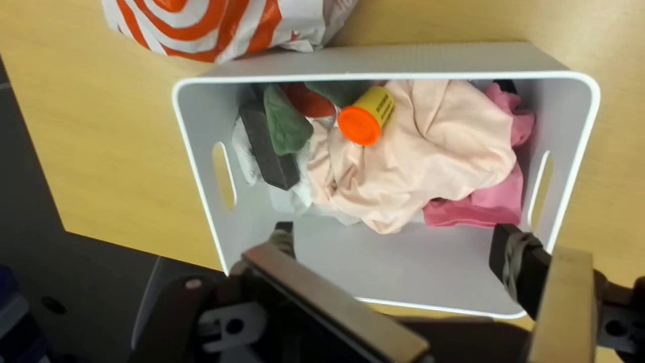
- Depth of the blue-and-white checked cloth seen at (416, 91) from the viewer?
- I don't see any blue-and-white checked cloth in this image.
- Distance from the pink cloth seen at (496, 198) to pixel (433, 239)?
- 0.119 m
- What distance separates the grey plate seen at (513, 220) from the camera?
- I don't see the grey plate anywhere in the frame.
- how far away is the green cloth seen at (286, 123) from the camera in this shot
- 0.400 m
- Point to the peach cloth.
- (433, 146)
